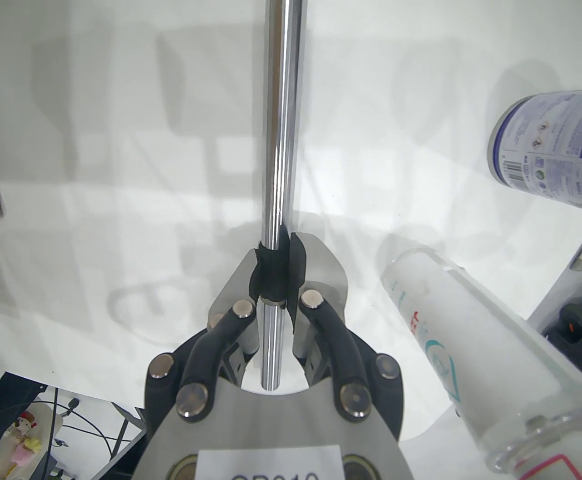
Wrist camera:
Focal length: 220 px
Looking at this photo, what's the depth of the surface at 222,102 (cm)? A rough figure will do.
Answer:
Roughly 10 cm from the viewpoint.
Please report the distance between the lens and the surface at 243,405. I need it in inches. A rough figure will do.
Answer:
Close to 2 in.
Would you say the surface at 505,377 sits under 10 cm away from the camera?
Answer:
Yes.
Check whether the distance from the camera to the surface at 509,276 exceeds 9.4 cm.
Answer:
Yes.
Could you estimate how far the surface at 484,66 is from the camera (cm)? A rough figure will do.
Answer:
Roughly 9 cm from the viewpoint.
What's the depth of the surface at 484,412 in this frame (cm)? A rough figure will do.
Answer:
Roughly 6 cm.
